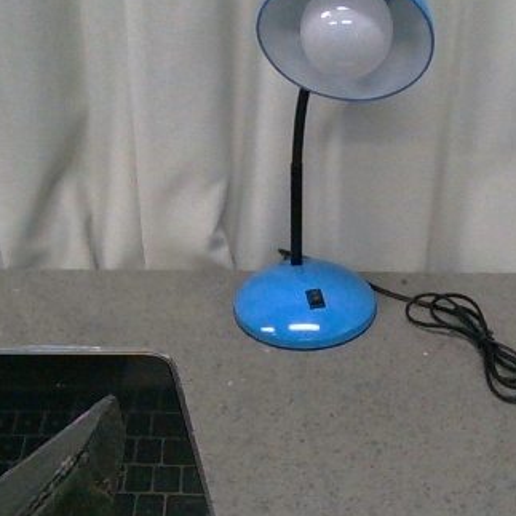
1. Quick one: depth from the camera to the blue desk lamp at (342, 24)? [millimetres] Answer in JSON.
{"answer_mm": 386}
